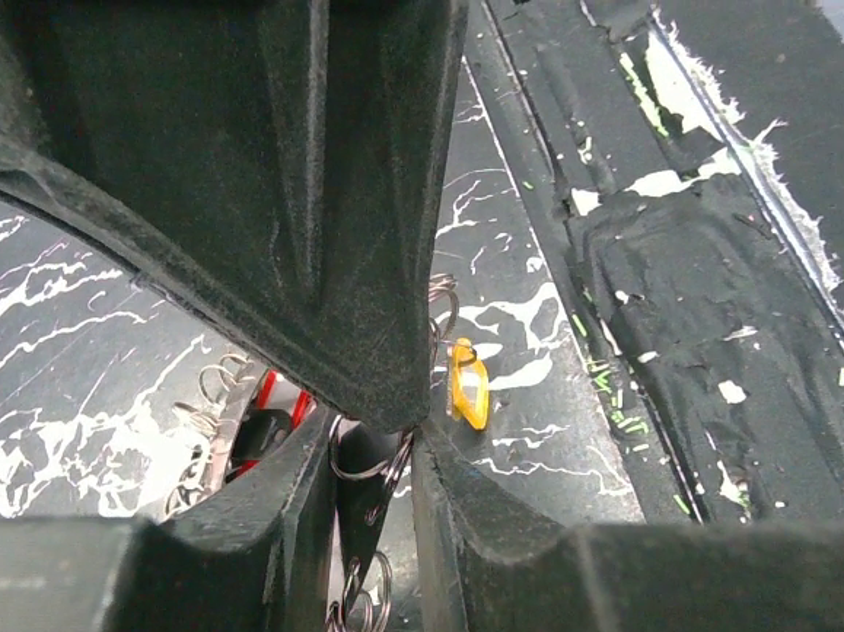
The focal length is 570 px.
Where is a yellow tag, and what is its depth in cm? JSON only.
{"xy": [470, 393], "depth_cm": 21.4}
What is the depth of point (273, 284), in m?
0.089
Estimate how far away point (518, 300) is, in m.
0.228
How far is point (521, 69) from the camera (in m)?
0.274
